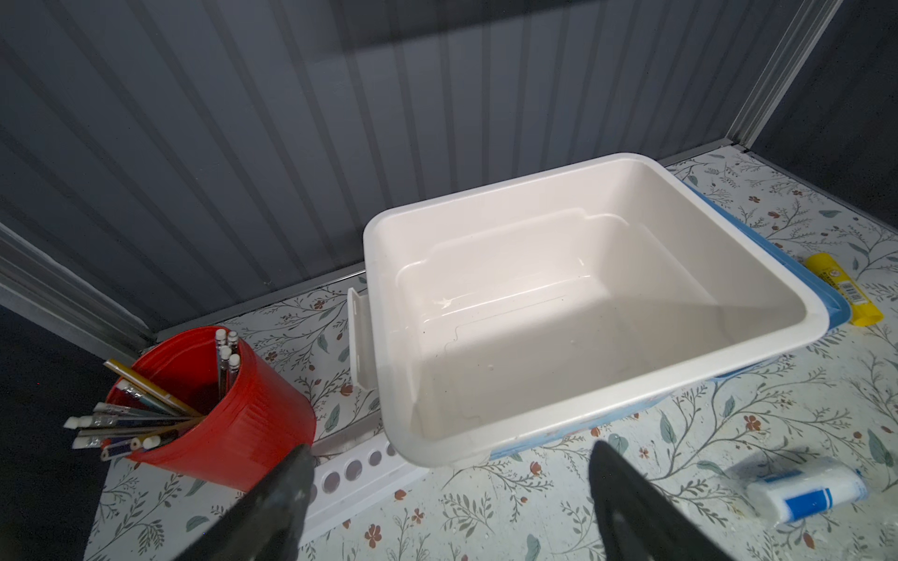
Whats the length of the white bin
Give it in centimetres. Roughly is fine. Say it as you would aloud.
Thirty-five centimetres.
